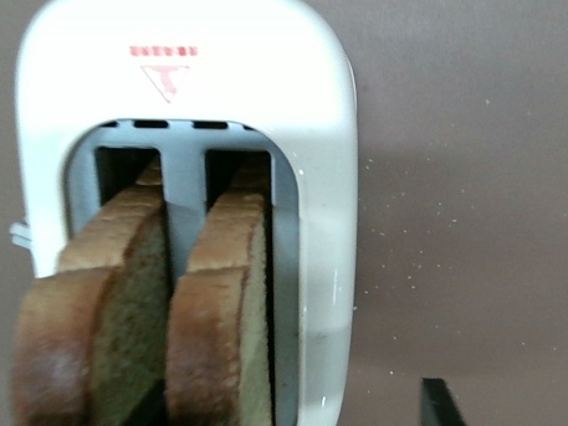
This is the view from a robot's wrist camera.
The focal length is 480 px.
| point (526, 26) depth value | 12 inches |
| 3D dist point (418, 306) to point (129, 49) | 11 inches |
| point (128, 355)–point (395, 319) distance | 10 inches |
